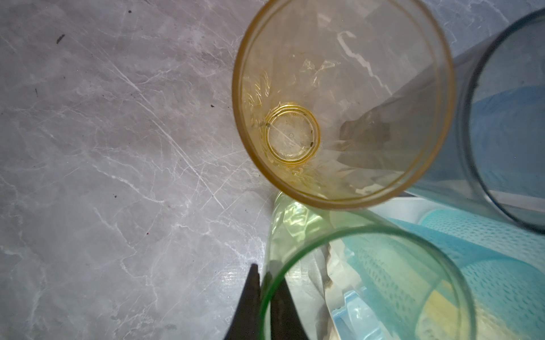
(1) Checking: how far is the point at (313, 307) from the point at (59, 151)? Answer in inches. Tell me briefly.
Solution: Best guess: 12.7 inches.
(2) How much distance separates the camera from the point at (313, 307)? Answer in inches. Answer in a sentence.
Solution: The camera is 8.3 inches from the point at (313, 307).
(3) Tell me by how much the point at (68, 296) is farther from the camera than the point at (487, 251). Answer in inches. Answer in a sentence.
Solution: The gap is 4.5 inches.
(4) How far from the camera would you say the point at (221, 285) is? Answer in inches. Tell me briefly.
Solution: Somewhere near 8.5 inches.
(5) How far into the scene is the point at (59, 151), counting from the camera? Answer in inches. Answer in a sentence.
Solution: The camera is 8.2 inches from the point at (59, 151).
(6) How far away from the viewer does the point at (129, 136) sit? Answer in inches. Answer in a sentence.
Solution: The camera is 8.2 inches from the point at (129, 136).
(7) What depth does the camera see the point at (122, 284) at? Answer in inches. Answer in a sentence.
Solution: Its depth is about 8.4 inches.
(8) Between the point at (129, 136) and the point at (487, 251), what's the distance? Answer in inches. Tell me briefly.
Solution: Best guess: 11.6 inches.
